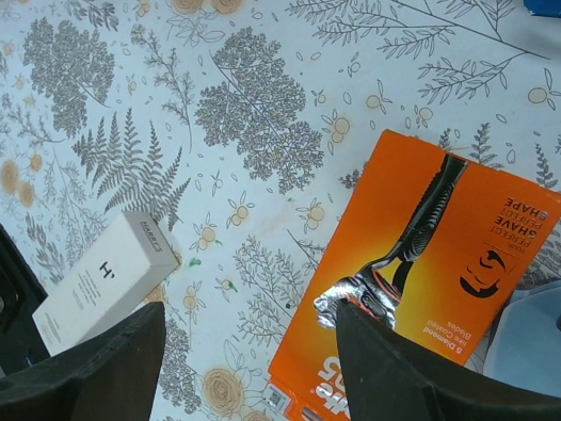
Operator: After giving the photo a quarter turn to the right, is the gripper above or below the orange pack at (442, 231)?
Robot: above
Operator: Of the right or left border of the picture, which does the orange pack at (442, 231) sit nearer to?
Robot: right
